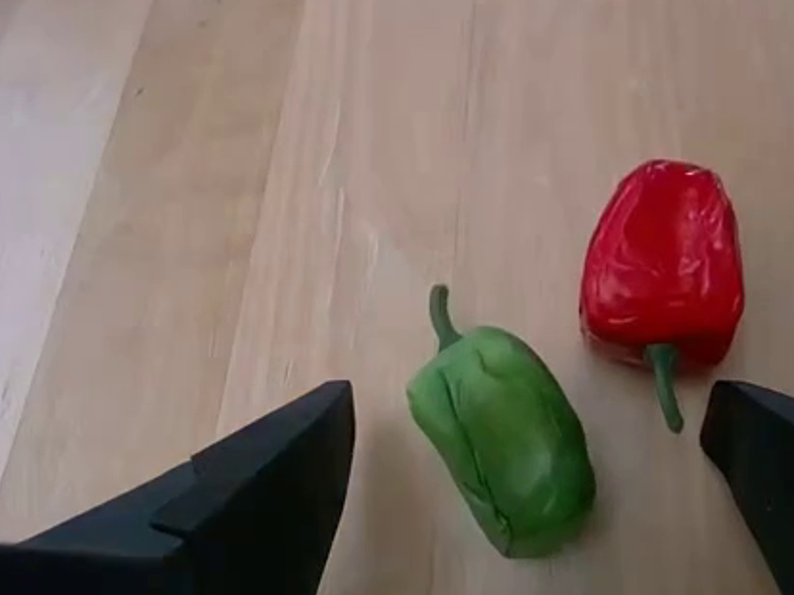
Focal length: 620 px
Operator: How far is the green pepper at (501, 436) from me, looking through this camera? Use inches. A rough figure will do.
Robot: 4 inches.
